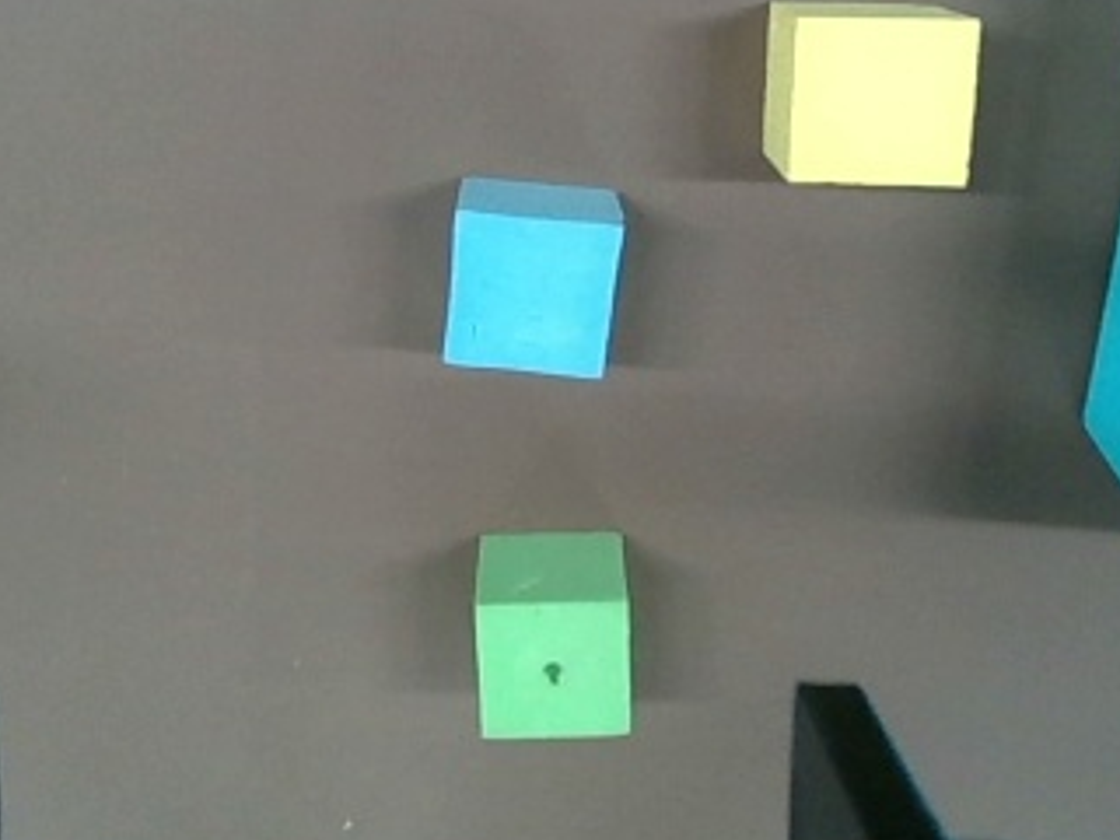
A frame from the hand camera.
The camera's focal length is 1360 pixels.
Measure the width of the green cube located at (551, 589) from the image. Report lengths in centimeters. Best guess: 5.9 centimeters.
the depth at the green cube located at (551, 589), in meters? That's 0.537 meters.
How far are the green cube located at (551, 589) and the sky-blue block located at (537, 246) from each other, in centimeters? Around 14.4 centimeters.
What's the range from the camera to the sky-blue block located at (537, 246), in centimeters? The sky-blue block located at (537, 246) sits about 49.3 centimeters away.
